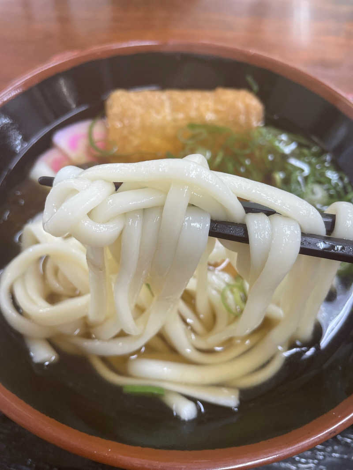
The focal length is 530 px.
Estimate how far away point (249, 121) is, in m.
0.28
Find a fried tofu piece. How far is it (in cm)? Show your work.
Location: (174, 114)
Endpoints: (108, 124), (262, 105)
Apparent size = sqrt((262 - 108)**2 + (124 - 105)**2) = 155 px
True size ~ 8.0 cm
Distance from the camera = focal length * true size / apparent size = 530 * 8.0 / 155 = 27.4 cm
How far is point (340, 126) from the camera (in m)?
0.25
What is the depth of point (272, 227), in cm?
17.9
